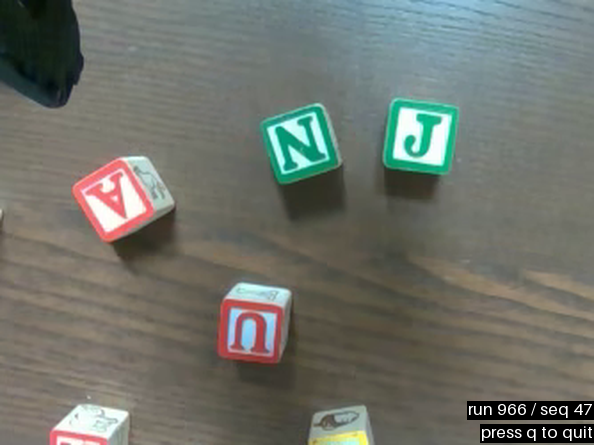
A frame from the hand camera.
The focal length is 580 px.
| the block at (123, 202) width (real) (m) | 0.04 |
